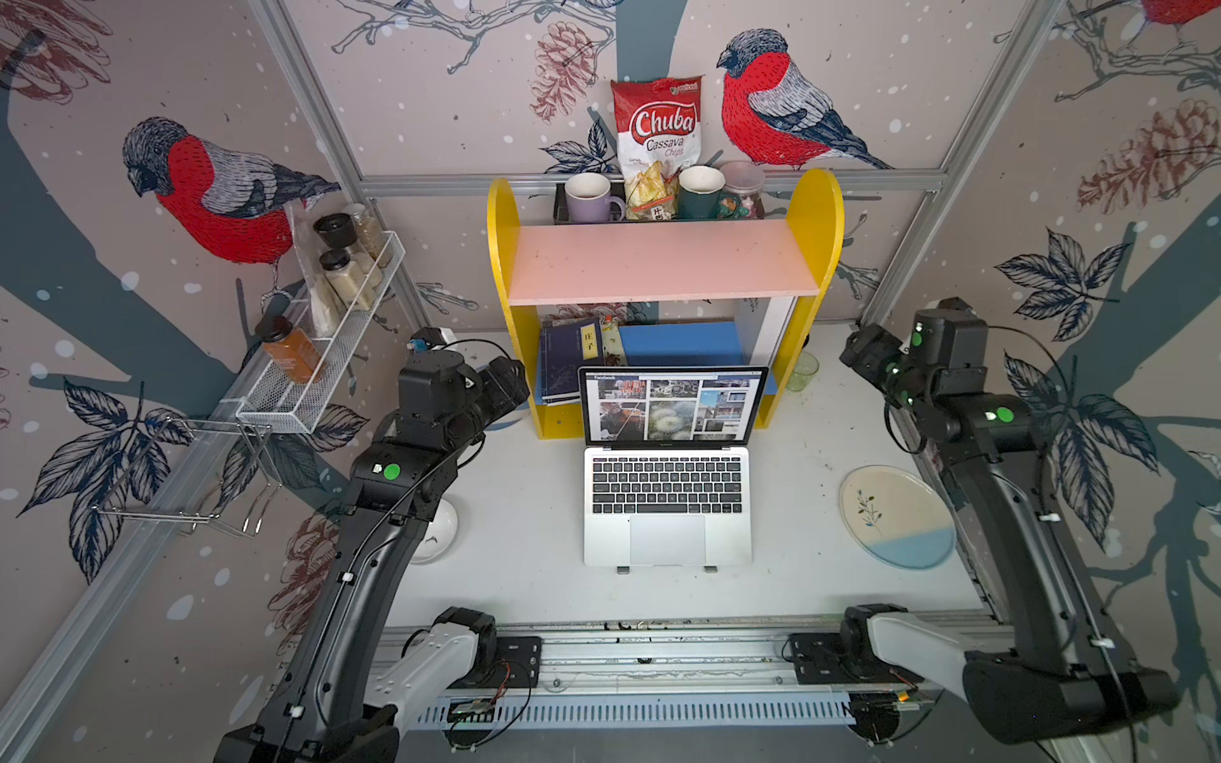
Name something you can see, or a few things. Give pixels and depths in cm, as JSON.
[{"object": "dark green mug", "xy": [701, 185], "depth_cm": 85.9}, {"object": "red Chuba chips bag", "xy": [657, 120], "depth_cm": 79.3}, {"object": "black tray", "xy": [627, 220], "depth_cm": 88.6}, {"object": "orange spice jar", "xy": [287, 346], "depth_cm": 66.4}, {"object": "metal hook rail", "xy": [193, 474], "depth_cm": 56.8}, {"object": "white wire spice rack", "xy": [285, 393], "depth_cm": 71.1}]
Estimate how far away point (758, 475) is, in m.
0.974
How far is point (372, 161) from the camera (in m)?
0.921
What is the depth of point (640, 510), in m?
0.842
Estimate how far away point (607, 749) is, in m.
0.686
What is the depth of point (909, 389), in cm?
53.6
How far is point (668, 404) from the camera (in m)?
0.779
